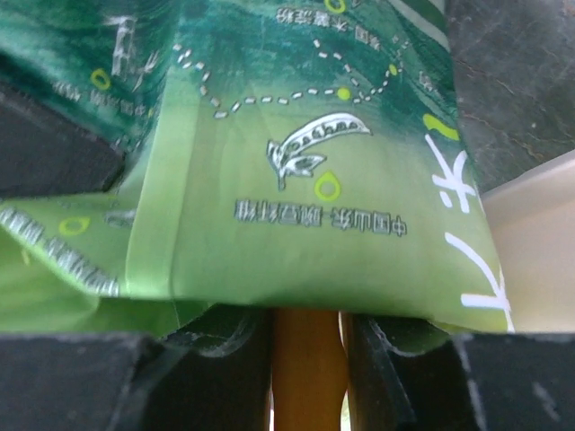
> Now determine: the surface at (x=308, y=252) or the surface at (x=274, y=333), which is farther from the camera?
The surface at (x=274, y=333).
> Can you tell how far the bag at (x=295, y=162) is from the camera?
Roughly 0.089m.
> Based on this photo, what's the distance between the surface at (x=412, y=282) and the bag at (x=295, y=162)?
Roughly 0.038m.
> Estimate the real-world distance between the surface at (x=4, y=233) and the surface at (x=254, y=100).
Roughly 0.072m.
